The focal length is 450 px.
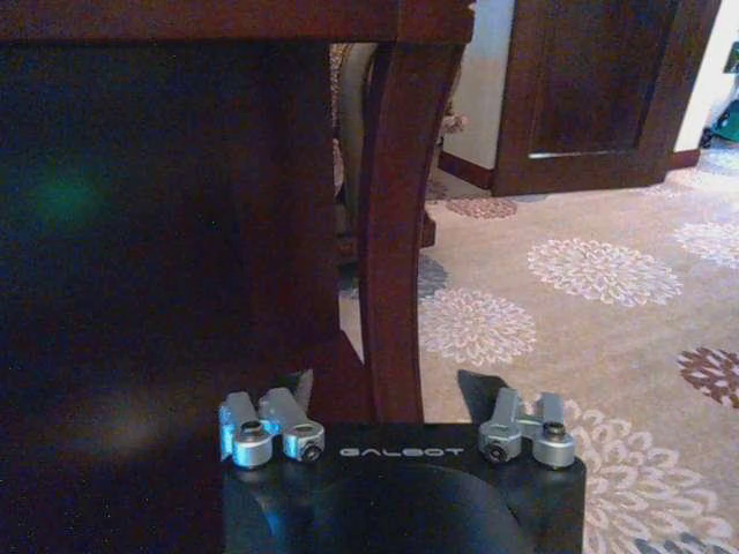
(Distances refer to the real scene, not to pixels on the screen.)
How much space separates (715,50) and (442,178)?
4.370 feet

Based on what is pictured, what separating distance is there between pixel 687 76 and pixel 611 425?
5.990 feet

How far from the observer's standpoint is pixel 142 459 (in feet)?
2.374

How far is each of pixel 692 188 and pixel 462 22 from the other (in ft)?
7.455

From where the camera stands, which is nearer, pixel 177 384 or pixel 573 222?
pixel 177 384

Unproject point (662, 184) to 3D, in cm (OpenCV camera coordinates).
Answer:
(142.2, -46.2, 214.8)

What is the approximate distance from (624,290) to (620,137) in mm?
1012

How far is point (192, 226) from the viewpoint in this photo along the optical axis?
0.685 metres

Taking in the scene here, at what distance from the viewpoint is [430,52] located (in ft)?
1.243

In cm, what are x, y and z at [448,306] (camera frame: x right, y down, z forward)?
(22.6, 7.1, 122.9)

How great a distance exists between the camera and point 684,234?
1.647 metres

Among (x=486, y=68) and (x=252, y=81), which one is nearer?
(x=252, y=81)

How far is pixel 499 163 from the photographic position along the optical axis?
193.6 cm

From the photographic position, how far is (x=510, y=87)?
70.43 inches

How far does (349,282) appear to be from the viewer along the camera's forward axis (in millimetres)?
1301

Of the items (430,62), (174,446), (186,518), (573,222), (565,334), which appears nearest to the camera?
(430,62)

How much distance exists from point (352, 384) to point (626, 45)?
5.975 feet

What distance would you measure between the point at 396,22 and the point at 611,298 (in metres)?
1.171

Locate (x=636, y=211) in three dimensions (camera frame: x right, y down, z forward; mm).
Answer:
(1118, -283, 1848)

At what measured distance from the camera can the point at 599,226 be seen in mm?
1703

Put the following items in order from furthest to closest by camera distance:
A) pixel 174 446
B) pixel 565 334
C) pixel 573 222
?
pixel 573 222
pixel 565 334
pixel 174 446

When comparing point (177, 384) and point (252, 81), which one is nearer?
point (252, 81)

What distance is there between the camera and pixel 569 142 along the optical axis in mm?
1933
